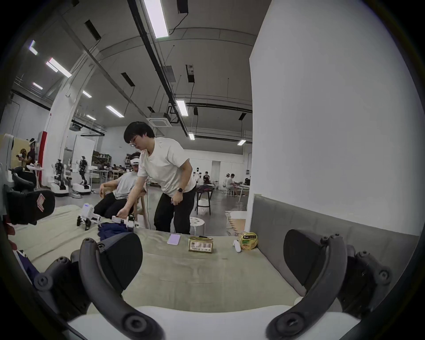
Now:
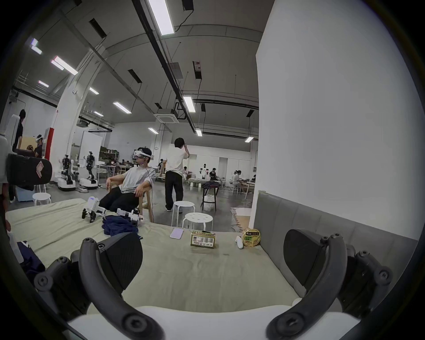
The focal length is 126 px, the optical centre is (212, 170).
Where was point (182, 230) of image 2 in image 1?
[179, 236]
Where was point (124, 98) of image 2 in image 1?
[117, 101]
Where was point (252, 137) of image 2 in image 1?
[244, 140]
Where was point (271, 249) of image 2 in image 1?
[269, 251]
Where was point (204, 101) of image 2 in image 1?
[196, 104]
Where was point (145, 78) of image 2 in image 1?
[138, 81]
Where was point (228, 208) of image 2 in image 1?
[223, 212]
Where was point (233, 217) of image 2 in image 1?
[227, 221]
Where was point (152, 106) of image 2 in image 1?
[145, 110]
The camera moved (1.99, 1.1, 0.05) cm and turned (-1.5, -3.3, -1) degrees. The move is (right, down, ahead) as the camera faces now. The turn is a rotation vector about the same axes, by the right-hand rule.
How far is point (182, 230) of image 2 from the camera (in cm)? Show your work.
Match in image 1: (179, 236)
Lens distortion: too large to triangulate
Depth by eye: about 90.6 cm
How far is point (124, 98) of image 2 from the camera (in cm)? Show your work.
Match in image 1: (117, 101)
Lens distortion: too large to triangulate
Depth by eye: about 580.9 cm
